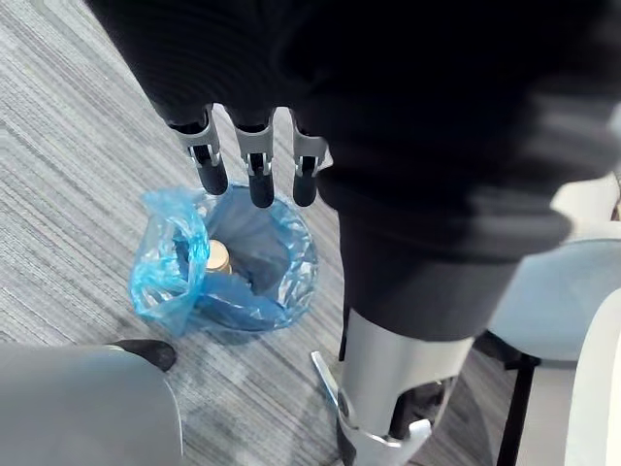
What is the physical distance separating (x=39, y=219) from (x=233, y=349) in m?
0.403

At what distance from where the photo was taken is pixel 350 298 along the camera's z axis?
65mm

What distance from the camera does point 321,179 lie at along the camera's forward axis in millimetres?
62

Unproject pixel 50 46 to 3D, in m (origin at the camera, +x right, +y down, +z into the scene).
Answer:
(-0.523, -0.383, 0.563)

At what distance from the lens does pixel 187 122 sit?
0.102 m

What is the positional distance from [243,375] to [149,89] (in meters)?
0.593

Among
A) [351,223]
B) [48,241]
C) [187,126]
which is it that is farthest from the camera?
[48,241]

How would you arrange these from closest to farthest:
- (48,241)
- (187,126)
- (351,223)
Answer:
(351,223) < (187,126) < (48,241)

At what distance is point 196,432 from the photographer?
1.698 feet

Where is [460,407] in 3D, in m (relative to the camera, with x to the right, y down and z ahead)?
(0.369, 0.429, 0.766)

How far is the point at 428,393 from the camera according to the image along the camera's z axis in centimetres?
6.3

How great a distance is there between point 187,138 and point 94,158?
1.855ft

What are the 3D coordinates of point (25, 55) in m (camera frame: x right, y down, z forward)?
(-0.552, -0.352, 0.540)

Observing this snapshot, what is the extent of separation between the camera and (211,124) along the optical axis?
13.4 centimetres

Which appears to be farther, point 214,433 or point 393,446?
point 214,433

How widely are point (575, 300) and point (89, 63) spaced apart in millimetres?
1113

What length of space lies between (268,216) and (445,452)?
27.73 inches

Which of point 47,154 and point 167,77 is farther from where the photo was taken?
point 47,154

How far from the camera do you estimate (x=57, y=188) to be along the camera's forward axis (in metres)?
0.518

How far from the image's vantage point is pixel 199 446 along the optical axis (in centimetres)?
51.4

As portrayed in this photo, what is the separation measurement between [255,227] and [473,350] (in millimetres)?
741

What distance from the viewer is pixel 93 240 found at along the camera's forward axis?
52.4 cm

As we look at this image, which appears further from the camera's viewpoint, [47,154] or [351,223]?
[47,154]
